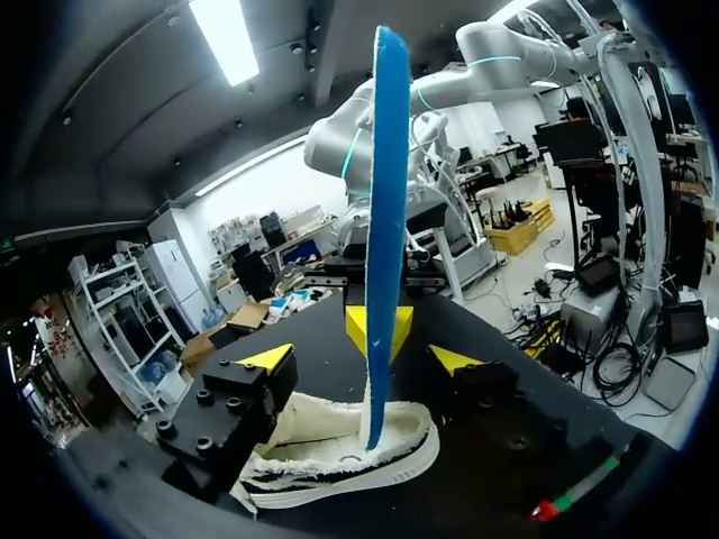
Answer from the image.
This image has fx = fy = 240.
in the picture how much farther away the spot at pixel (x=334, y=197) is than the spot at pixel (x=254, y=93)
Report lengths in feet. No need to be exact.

6 feet, approximately.

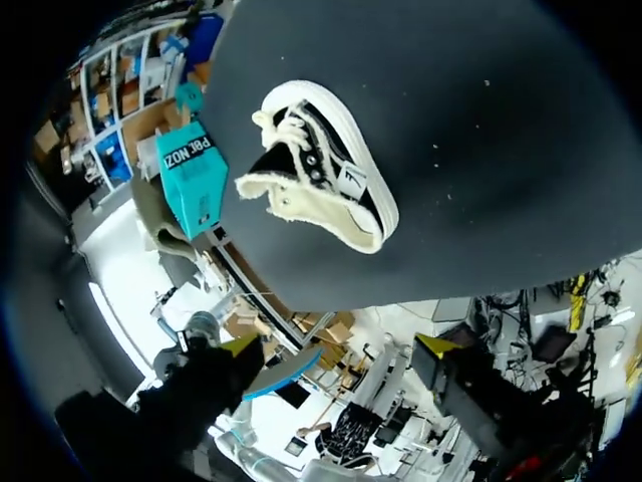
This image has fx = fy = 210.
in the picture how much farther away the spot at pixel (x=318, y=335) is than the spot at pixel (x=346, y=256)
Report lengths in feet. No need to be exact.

6 feet, approximately.

